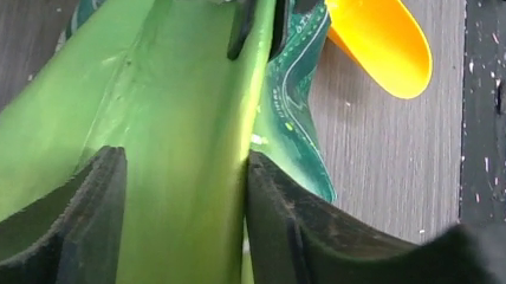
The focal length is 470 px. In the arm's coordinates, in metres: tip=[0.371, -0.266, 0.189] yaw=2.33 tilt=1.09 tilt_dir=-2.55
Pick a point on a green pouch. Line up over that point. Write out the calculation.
Green pouch: pixel (143, 81)
Spot straight below the gripper: (181, 159)
Error right in the picture ≈ -0.009 m
Error up in the picture ≈ 0.029 m
Picture right, in the arm's axes = (cos(yaw), sin(yaw)) = (cos(2.33), sin(2.33)) = (-0.688, 0.725)
Picture up, in the arm's axes = (-sin(yaw), cos(yaw)) = (-0.725, -0.688)
Move = error right * picture right + error up * picture up = -0.009 * (-0.688, 0.725) + 0.029 * (-0.725, -0.688) = (-0.015, -0.026) m
Goal = tip + move = (0.371, -0.266) + (-0.015, -0.026) = (0.356, -0.292) m
Distance to move = sqrt((-0.015)^2 + (-0.026)^2) = 0.030 m
Already lined up (within 0.02 m)? 0.030 >= 0.02, so no
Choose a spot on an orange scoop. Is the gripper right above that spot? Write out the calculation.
Orange scoop: pixel (372, 27)
Spot straight below the gripper: (181, 159)
Error right in the picture ≈ 0.199 m
Error up in the picture ≈ 0.114 m
Picture right, in the arm's axes = (cos(yaw), sin(yaw)) = (cos(2.33), sin(2.33)) = (-0.688, 0.725)
Picture up, in the arm's axes = (-sin(yaw), cos(yaw)) = (-0.725, -0.688)
Move = error right * picture right + error up * picture up = 0.199 * (-0.688, 0.725) + 0.114 * (-0.725, -0.688) = (-0.220, 0.066) m
Goal = tip + move = (0.371, -0.266) + (-0.220, 0.066) = (0.151, -0.200) m
Distance to move = sqrt((-0.220)^2 + 0.066^2) = 0.230 m
Lined up (within 0.02 m)? 0.230 >= 0.02, so no
